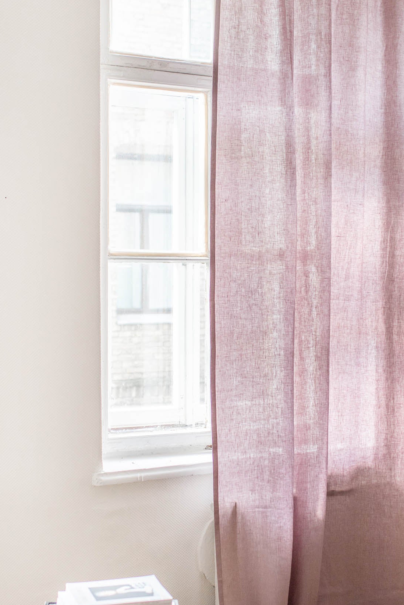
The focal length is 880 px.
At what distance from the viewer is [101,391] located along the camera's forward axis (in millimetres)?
2894

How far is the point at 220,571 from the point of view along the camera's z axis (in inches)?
111

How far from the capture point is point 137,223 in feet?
10.2

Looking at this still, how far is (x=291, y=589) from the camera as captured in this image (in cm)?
288

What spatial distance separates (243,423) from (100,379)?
1.56 feet

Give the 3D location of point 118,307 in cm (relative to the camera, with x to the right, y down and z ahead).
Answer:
(-29, 2, 308)

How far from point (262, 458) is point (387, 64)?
56.0 inches

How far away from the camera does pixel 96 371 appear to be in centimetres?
278

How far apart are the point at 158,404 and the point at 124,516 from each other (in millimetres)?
452

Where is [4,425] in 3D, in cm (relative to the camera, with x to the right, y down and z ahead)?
(-59, 37, 268)

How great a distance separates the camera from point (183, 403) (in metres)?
3.15

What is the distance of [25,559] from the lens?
106 inches

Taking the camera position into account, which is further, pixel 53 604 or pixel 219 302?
pixel 219 302

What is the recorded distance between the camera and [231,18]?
280cm

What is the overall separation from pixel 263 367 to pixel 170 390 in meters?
0.46

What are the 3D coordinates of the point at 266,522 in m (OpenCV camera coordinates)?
(0.21, 0.71, 2.82)

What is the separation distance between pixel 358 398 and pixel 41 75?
4.83 ft

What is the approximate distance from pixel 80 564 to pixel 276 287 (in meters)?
1.07

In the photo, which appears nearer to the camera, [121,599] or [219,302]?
[121,599]

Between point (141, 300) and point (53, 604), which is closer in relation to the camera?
point (53, 604)

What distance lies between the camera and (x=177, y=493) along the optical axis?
2917 millimetres
